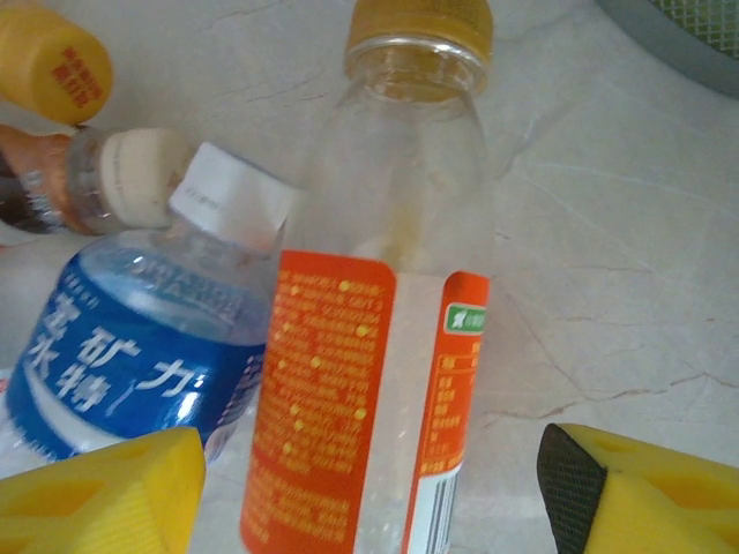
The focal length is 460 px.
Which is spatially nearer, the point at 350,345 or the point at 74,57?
the point at 350,345

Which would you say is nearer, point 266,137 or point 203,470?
point 203,470

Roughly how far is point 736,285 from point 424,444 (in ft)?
0.371

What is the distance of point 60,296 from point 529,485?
5.99 inches

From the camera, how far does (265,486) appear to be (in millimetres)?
106

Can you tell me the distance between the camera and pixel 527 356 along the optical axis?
0.493 feet

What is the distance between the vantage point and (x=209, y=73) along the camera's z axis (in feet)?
0.542

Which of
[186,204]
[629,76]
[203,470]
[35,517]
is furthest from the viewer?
[629,76]

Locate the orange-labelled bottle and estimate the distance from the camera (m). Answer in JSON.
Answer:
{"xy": [370, 381], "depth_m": 0.099}

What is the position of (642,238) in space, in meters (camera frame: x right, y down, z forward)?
(0.088, -0.013, 0.143)

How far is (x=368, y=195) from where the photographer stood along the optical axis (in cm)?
11.2

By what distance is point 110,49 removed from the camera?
17.2 cm

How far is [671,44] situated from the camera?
0.431 feet

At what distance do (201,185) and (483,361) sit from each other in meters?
0.104

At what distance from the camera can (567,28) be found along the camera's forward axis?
0.143 m

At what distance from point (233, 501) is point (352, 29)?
0.167 metres

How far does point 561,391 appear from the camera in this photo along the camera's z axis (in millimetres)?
149

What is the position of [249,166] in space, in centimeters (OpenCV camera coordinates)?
(-3.0, -3.0, 12.1)

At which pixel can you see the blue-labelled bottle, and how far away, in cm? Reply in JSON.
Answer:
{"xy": [139, 346], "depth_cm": 10.8}
